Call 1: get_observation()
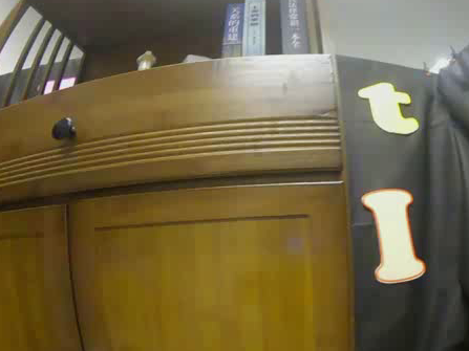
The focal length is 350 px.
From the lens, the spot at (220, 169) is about 12 in away.
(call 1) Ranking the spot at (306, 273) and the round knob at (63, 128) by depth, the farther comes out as the round knob at (63, 128).
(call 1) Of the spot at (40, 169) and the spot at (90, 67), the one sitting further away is the spot at (90, 67).
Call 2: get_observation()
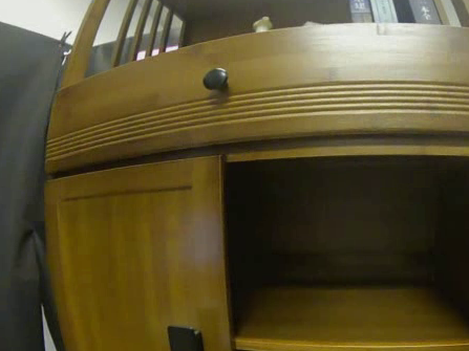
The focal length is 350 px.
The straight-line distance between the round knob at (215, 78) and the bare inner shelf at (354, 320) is 13 in.
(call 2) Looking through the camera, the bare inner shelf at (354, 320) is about 13 in away.
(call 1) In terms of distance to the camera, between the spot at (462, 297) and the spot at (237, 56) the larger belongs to the spot at (462, 297).
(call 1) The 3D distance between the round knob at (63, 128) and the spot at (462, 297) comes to 42 in.
